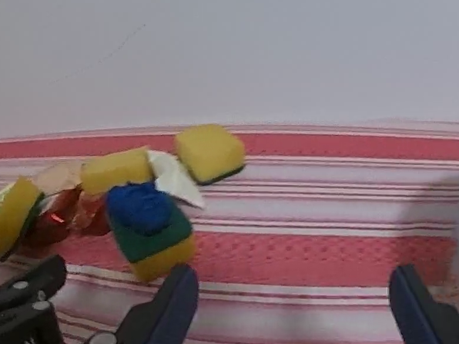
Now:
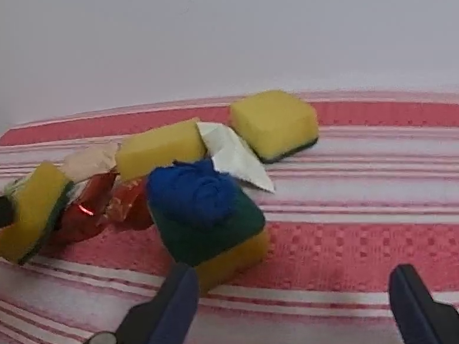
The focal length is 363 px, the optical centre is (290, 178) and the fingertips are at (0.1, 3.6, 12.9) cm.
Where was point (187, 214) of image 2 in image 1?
[135, 223]
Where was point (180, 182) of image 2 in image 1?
[131, 198]
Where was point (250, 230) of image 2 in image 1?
[180, 237]
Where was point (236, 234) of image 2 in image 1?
[169, 239]
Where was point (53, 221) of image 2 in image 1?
[28, 226]
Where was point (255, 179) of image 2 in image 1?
[189, 198]
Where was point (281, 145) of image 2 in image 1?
[214, 171]
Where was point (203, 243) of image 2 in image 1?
[145, 245]
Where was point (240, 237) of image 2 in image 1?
[172, 241]
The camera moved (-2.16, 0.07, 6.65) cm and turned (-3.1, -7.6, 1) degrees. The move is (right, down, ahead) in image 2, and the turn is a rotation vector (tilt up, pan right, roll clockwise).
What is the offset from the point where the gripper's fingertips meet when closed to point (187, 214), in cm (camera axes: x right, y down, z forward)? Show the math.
In image 1: (135, 223)
Lens distortion: too large to triangulate
Depth ~ 18.2 cm
Right of the camera = (x - centre x) * depth / focal length = (187 - 290) * 18.2 / 363 = -5.2 cm
Down from the camera = (y - centre y) * depth / focal length = (214 - 178) * 18.2 / 363 = 1.8 cm
From the fingertips = (right, down, depth) - fingertips = (-5.2, 1.8, 18.2) - (0.1, 3.6, 12.9) = (-5.3, -1.8, 5.3) cm
If I closed now, would that point be between the fingertips? no
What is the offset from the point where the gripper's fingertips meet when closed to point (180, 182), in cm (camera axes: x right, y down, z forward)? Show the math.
In image 1: (131, 198)
Lens distortion: too large to triangulate
Depth ~ 18.7 cm
Right of the camera ~ -5.9 cm
Down from the camera ~ 0.2 cm
From the fingertips = (right, down, depth) - fingertips = (-5.9, 0.2, 18.7) - (0.1, 3.6, 12.9) = (-6.0, -3.4, 5.8) cm
If I closed now, would that point be between the fingertips? no
